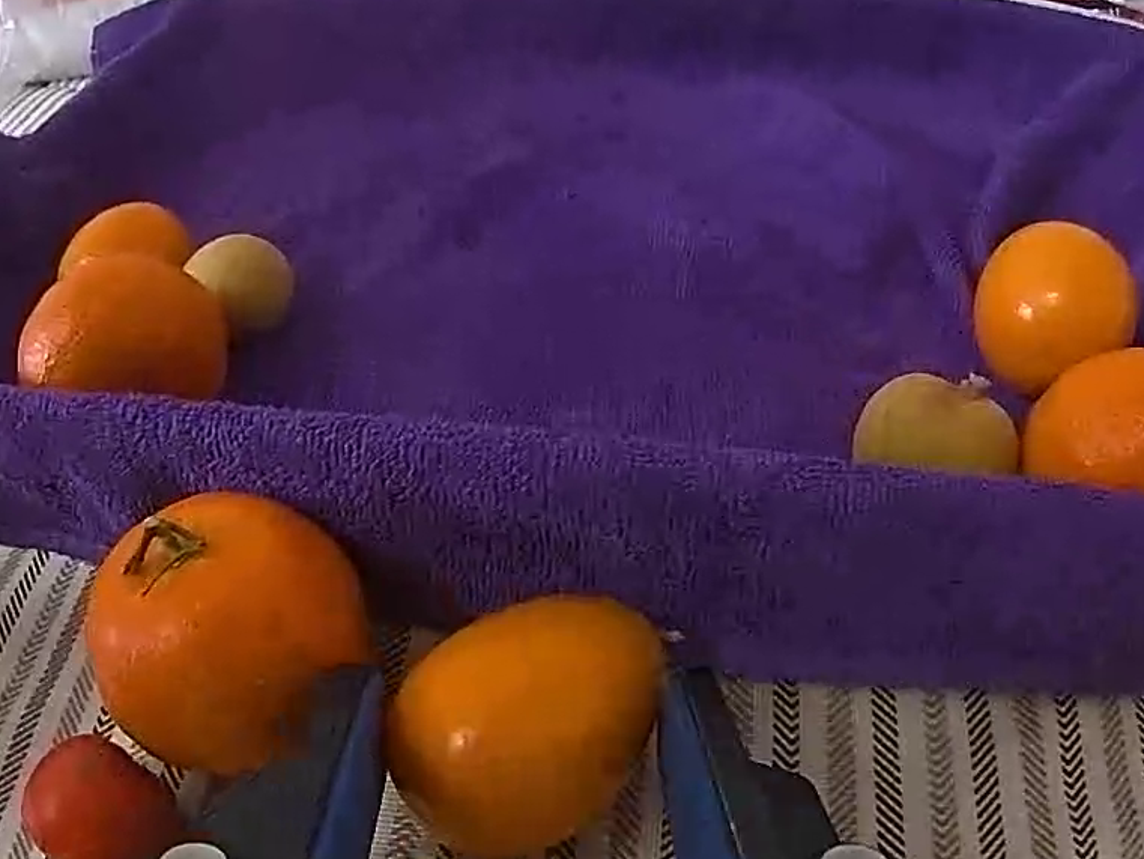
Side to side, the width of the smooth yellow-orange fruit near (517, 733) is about 0.038 m.
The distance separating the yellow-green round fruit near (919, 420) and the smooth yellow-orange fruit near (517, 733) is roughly 0.080 m.
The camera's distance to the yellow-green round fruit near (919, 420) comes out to 0.136 m.
